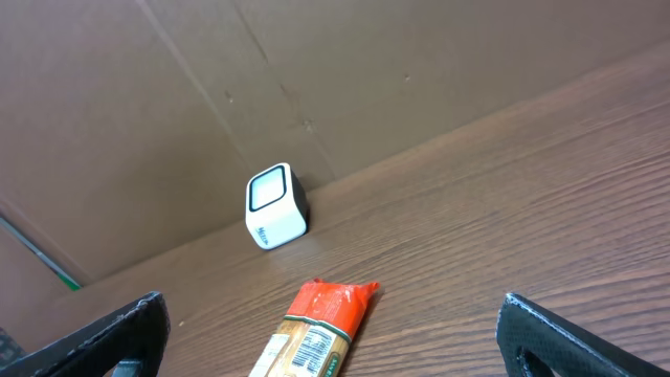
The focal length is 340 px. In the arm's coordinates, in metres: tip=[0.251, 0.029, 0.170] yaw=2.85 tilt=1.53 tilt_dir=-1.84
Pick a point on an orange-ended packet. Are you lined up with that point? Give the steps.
Orange-ended packet: at (310, 340)
Spot straight below the gripper: below the picture
Error right in the picture ≈ -0.104 m
Error up in the picture ≈ 0.135 m
Picture right, in the arm's axes = (cos(yaw), sin(yaw)) = (cos(2.85), sin(2.85)) = (-0.958, 0.287)
Picture up, in the arm's axes = (-sin(yaw), cos(yaw)) = (-0.287, -0.958)
Move = error right * picture right + error up * picture up = -0.104 * (-0.958, 0.287) + 0.135 * (-0.287, -0.958) = (0.061, -0.159) m
Goal = tip + move = (0.251, 0.029) + (0.061, -0.159) = (0.312, -0.130) m
Length of the move = sqrt(0.061^2 + (-0.159)^2) = 0.170 m
Lined up (within 0.02 m)? 0.170 >= 0.02, so no
